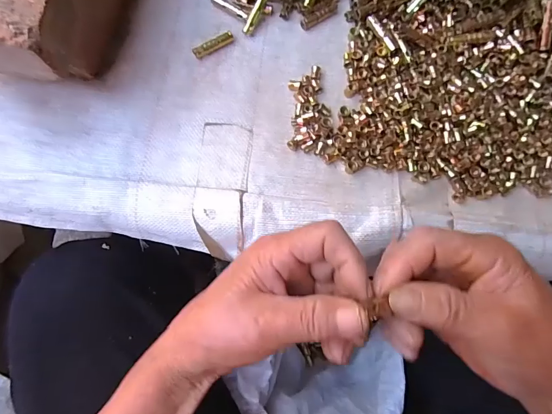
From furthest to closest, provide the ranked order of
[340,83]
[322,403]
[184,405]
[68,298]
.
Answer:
1. [322,403]
2. [340,83]
3. [68,298]
4. [184,405]

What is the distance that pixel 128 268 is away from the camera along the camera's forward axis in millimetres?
326

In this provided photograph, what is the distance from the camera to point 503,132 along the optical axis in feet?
1.05

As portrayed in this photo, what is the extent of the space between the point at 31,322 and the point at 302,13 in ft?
1.16

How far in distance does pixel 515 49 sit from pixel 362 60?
13.6 cm

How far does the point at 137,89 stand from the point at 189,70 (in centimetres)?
4.9

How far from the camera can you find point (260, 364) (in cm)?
43.6

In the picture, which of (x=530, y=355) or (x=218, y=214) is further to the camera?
(x=218, y=214)

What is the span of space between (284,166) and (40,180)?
0.660 ft

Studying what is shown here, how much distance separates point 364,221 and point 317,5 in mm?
206

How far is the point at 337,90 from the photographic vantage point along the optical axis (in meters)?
0.33

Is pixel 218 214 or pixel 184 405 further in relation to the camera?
pixel 218 214

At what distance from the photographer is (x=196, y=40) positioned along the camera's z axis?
1.103 ft

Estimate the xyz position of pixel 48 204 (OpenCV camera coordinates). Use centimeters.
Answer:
(-19.1, -0.3, 30.3)

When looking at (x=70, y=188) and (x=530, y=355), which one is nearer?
(x=530, y=355)

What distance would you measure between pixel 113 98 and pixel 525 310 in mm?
328

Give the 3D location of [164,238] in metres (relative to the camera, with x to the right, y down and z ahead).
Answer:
(-0.096, 0.026, 0.312)

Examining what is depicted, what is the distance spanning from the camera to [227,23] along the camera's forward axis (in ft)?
1.12

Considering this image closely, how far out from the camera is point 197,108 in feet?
1.06

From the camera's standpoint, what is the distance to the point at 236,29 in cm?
33.9

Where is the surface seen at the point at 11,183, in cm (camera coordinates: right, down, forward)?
(-21.8, -2.0, 29.6)

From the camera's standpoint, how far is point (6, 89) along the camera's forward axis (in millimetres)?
311

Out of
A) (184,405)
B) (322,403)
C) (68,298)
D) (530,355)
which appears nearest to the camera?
(530,355)
